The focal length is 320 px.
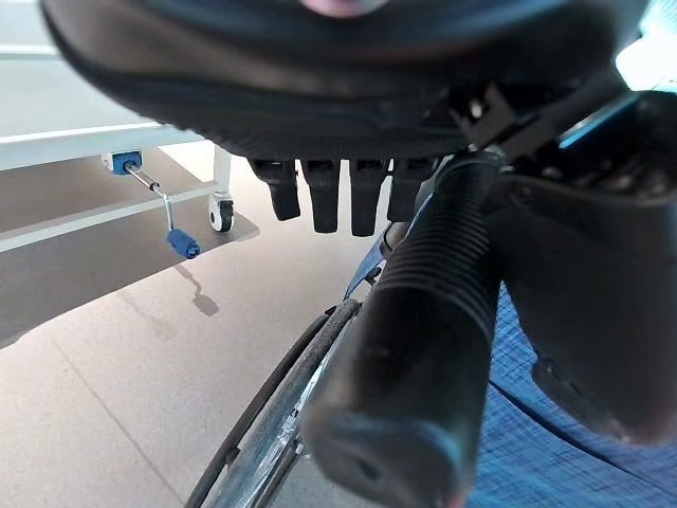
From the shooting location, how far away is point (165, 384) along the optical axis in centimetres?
56.8

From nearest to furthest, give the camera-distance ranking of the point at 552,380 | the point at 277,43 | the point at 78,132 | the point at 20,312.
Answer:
the point at 277,43, the point at 552,380, the point at 78,132, the point at 20,312

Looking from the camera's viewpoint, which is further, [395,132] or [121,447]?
[121,447]

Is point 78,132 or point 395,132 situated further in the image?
point 78,132

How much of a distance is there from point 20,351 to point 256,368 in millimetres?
387

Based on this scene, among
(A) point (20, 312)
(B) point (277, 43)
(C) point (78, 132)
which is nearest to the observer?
(B) point (277, 43)

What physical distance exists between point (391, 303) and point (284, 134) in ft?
0.144

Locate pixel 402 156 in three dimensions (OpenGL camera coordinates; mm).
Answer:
(12, 27, -79)

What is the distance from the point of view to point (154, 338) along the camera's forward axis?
0.622m

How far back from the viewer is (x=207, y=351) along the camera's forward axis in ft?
2.078

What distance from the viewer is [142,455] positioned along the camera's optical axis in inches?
19.23

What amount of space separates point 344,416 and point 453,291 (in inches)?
1.47

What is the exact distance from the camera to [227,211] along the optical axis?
2.995 feet

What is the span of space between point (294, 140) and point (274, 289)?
0.751 meters

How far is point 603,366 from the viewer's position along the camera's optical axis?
2.37 inches

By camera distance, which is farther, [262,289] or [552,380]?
[262,289]

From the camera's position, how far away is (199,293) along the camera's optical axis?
28.46 inches

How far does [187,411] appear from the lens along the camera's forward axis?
1.802 feet

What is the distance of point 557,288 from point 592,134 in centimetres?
2.7

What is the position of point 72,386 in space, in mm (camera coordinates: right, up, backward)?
(-459, -198, -524)

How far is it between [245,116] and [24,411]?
68.6cm

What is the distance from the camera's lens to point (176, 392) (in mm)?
566

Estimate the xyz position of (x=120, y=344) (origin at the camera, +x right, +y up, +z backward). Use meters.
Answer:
(-0.430, -0.145, -0.595)
